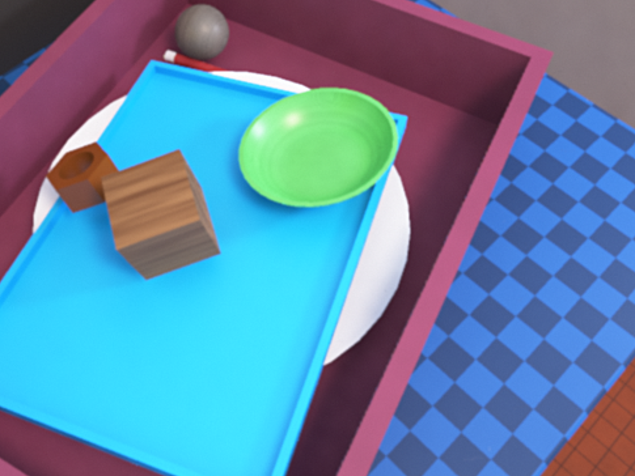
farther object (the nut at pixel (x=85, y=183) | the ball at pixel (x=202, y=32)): The ball
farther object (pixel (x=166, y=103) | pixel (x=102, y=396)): Pixel (x=166, y=103)
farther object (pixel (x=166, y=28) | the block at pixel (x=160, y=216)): Pixel (x=166, y=28)
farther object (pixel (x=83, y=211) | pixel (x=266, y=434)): Pixel (x=83, y=211)
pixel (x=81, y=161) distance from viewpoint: 431 mm
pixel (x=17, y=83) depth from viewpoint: 433 mm
